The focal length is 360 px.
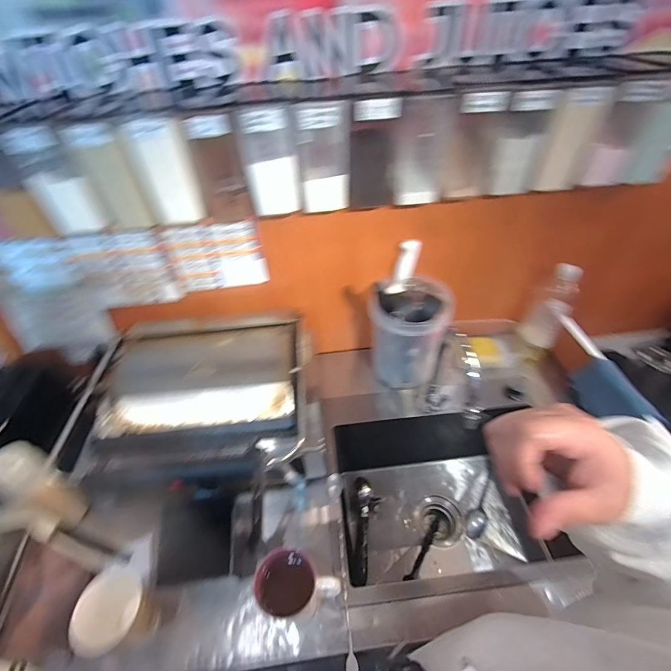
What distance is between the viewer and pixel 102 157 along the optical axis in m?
0.554

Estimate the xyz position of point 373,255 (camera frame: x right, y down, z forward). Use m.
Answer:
(0.081, -0.169, 0.760)

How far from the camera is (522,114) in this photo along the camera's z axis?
57.3 cm

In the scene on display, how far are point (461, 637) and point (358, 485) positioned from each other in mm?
589

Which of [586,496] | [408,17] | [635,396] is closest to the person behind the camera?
[586,496]

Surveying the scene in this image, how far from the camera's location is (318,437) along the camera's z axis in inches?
27.42

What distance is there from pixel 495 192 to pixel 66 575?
0.972 m

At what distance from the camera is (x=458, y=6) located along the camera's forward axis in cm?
56.7

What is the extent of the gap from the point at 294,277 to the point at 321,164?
10.10 inches

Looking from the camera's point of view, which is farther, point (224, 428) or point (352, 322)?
point (352, 322)

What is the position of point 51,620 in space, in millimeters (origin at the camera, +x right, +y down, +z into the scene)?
(-404, 405, 515)

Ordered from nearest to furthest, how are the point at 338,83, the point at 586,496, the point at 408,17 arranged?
the point at 586,496
the point at 408,17
the point at 338,83

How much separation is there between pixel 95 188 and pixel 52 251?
186 mm

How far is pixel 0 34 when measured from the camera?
539 mm

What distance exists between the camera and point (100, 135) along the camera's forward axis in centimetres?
53.1

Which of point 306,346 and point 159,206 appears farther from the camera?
point 306,346

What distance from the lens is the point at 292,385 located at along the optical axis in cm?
65.5

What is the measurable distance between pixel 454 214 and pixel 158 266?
0.626 metres

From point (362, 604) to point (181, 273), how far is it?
2.261 feet

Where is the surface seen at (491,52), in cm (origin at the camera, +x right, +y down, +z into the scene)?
(26.7, -48.3, 61.9)

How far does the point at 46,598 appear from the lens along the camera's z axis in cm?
51.7

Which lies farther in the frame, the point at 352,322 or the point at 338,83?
the point at 352,322

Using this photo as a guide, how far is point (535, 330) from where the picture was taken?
89.2 centimetres
